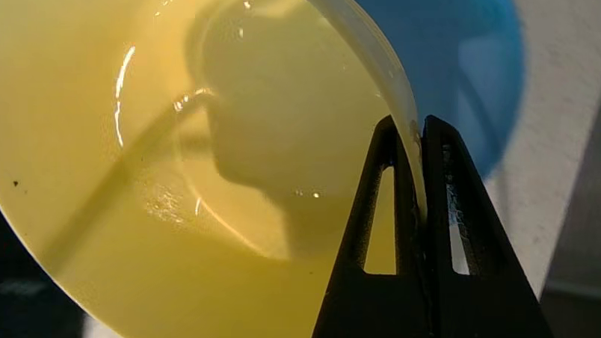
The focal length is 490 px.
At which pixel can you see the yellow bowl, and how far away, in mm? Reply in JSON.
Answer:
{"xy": [168, 144], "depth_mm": 195}

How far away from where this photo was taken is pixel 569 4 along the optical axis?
0.278m

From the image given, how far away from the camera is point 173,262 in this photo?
0.193 m

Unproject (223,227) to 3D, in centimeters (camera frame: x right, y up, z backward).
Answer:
(-3.0, -2.3, -20.0)

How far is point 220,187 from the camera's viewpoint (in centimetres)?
19.7

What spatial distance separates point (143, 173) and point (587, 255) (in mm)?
542

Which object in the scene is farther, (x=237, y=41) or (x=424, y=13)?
(x=424, y=13)

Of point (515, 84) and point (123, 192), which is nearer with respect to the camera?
point (123, 192)

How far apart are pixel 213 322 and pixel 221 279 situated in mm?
17

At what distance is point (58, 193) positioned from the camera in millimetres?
181

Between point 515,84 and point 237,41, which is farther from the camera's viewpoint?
point 515,84

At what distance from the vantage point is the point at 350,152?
0.567 ft

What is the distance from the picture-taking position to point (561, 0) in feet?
0.911

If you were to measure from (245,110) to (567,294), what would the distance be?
1.690ft

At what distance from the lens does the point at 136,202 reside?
195 millimetres

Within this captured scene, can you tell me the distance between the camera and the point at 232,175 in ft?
0.637

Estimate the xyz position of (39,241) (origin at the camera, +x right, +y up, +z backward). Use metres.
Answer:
(-0.087, -0.024, -0.178)

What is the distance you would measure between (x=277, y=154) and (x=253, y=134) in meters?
0.012
